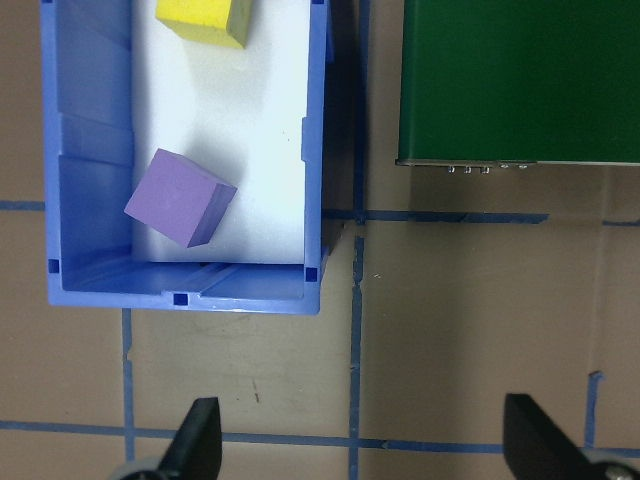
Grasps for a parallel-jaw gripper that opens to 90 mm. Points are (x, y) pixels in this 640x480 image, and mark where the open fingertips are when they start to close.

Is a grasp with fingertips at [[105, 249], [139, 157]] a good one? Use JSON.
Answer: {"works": false, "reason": "slips"}

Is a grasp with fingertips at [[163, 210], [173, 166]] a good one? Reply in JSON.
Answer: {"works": false, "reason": "too_narrow"}

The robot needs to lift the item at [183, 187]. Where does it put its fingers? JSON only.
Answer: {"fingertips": [[157, 241], [211, 154]]}

